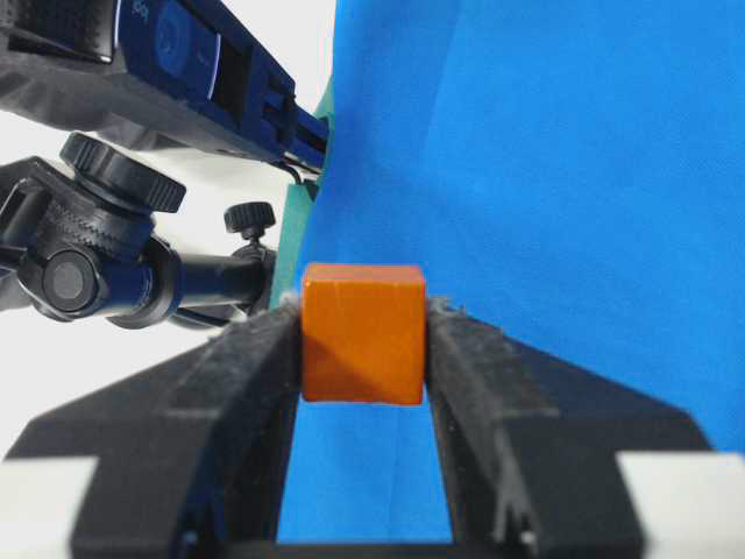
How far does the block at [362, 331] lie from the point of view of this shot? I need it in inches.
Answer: ~5.6 in
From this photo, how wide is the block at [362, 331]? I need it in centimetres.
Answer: ~2.3 cm
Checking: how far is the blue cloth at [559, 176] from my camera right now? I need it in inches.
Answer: ~14.3 in
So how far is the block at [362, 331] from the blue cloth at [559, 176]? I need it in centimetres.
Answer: ~24.8 cm
